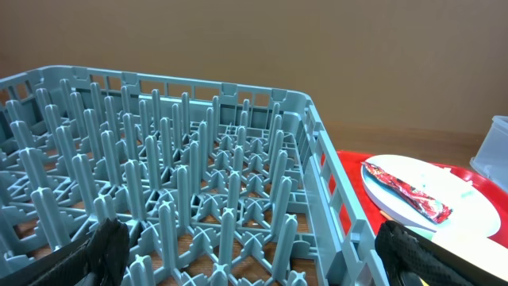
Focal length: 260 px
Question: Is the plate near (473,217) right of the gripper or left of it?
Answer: Right.

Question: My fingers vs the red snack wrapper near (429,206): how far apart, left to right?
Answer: Right by 9.7 in.

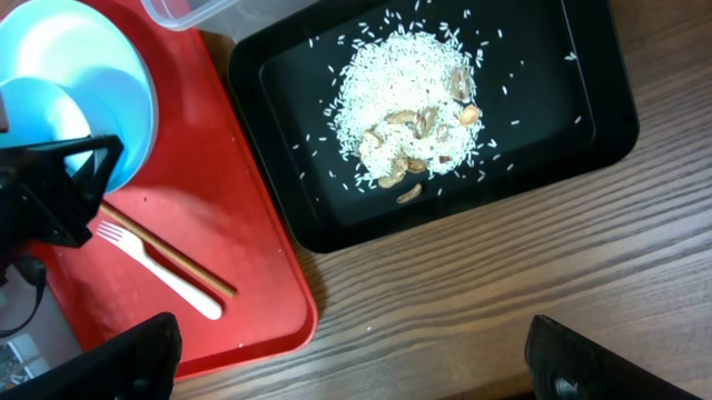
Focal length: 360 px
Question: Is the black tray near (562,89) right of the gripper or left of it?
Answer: Right.

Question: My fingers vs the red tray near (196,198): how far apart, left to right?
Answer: Left by 6.3 in.

